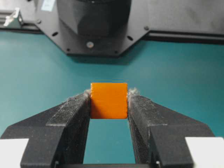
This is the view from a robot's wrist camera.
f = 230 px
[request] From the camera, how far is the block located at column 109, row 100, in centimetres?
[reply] about 15.6 cm
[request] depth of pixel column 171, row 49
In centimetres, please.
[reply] about 38.5 cm
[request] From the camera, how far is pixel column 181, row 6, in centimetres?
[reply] about 41.5 cm
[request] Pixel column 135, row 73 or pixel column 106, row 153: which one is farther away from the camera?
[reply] pixel column 135, row 73
